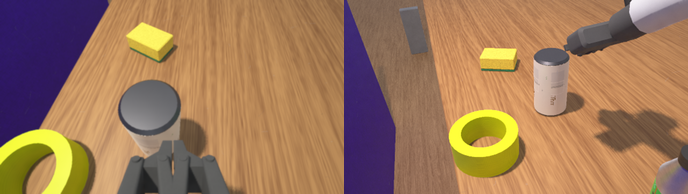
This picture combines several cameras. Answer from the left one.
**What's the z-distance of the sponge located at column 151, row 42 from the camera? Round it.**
34 centimeters.

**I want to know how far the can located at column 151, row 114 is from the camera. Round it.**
16 centimeters.

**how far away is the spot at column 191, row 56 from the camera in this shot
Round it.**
37 centimeters.

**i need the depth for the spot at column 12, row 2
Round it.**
50 centimeters.

